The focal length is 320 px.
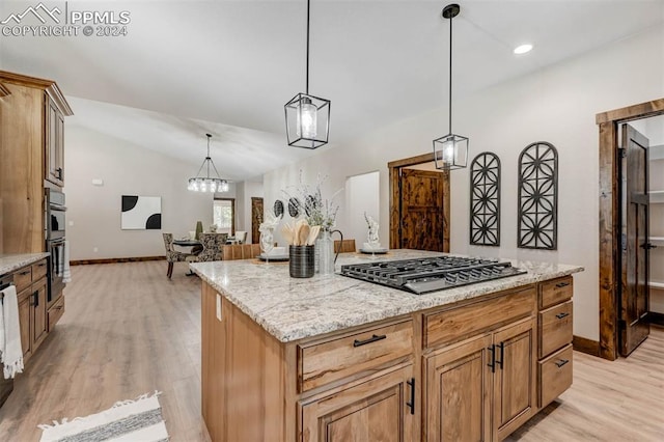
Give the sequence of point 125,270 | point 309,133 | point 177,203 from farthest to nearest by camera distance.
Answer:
1. point 177,203
2. point 125,270
3. point 309,133

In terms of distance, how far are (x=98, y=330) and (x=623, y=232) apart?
520 centimetres

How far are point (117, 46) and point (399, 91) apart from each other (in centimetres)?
280

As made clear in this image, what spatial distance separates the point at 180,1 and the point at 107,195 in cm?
823

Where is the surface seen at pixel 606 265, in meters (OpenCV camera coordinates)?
(2.31, 0.37, 2.69)

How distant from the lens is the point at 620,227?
269 cm

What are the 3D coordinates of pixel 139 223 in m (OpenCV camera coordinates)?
(-5.45, 0.07, 9.05)

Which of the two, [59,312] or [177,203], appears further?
[177,203]

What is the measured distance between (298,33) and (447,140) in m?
1.47

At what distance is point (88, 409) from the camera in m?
2.06

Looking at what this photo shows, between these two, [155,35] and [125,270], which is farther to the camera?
[125,270]

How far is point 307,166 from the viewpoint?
7.10 m

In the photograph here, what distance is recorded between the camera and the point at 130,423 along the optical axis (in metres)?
1.91

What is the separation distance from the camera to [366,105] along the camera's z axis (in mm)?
4059

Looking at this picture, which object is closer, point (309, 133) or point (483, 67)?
point (309, 133)

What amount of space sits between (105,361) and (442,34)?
12.9 feet

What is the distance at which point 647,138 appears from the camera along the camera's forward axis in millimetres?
3363

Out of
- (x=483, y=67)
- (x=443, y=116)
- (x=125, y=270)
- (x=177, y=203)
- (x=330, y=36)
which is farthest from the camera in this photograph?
(x=177, y=203)

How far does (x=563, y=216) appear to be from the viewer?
293cm

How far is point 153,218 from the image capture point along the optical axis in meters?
9.22

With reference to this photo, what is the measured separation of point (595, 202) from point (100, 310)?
568cm

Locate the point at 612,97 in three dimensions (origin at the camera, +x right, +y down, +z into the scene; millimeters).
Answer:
(2316, -1023, 2637)

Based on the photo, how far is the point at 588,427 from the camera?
1861mm
